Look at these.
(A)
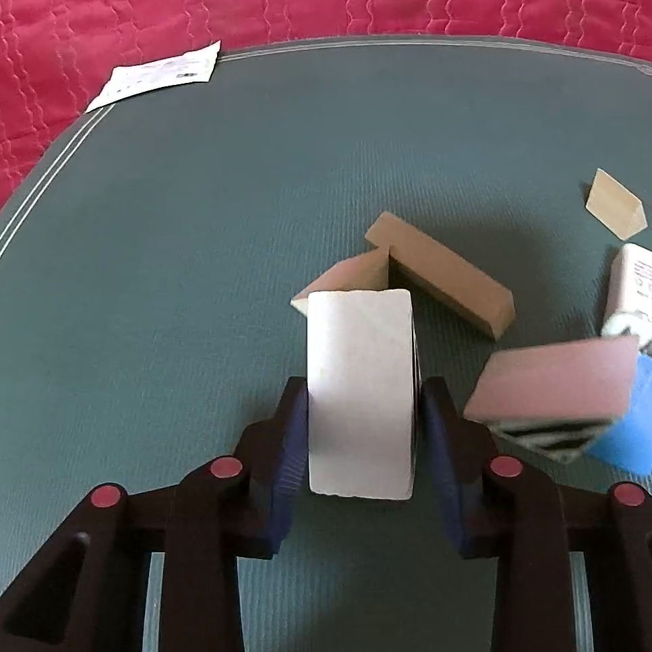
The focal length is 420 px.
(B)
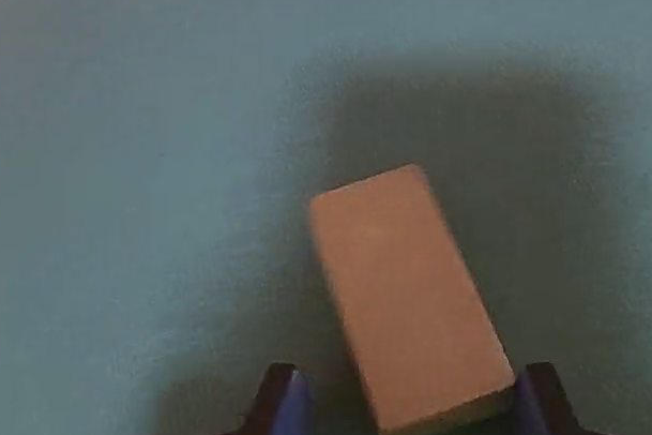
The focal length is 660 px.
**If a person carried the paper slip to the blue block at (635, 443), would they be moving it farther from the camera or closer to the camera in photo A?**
closer

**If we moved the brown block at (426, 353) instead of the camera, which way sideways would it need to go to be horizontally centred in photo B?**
left

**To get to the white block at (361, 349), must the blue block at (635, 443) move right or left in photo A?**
left

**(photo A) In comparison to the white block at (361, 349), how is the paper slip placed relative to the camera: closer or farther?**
farther

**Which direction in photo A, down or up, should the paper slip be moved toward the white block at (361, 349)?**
down

